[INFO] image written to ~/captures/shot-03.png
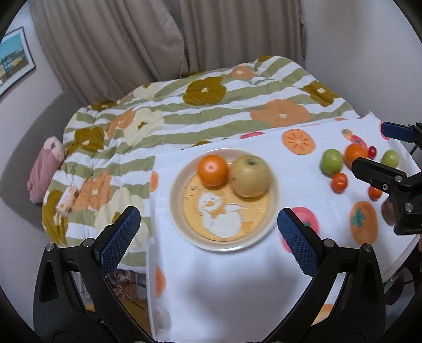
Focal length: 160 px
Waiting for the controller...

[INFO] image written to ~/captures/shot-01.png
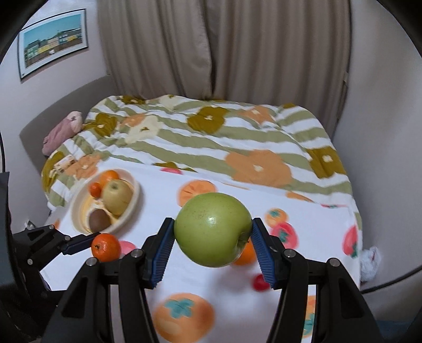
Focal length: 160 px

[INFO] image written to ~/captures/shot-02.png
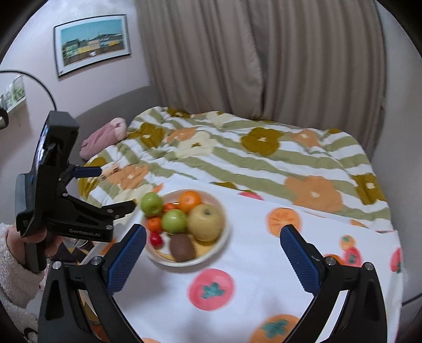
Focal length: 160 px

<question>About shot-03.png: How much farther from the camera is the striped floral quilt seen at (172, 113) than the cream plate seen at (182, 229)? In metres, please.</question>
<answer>0.574m</answer>
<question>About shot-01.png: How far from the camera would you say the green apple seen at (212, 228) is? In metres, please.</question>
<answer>0.091m</answer>
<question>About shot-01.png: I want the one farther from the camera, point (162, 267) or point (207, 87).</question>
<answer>point (207, 87)</answer>
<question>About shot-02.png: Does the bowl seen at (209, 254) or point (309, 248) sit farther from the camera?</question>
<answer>the bowl seen at (209, 254)</answer>
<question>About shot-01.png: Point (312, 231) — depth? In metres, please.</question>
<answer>0.264m</answer>
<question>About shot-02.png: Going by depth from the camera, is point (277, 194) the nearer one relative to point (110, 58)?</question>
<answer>yes</answer>
